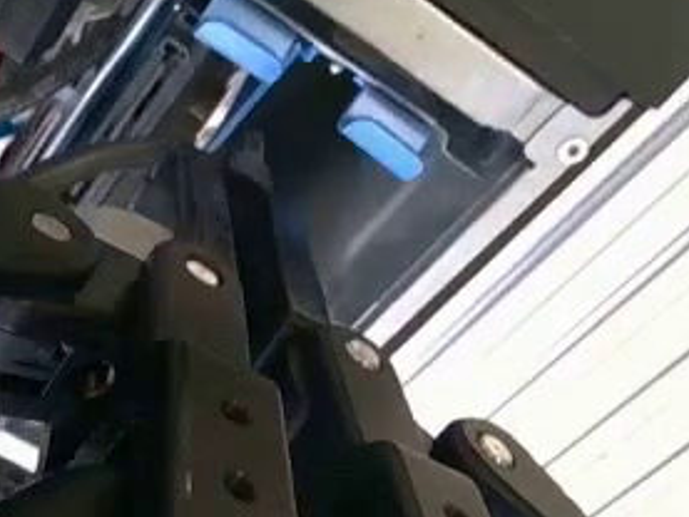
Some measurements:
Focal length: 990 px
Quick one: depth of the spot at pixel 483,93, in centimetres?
16.5 cm.
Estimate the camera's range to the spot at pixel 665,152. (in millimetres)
360 mm.
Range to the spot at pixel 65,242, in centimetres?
11.0 cm.
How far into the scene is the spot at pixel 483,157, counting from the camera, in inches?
7.4 in.
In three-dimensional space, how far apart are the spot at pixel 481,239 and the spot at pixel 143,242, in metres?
0.076 m.
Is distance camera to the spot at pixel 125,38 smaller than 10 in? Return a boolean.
True
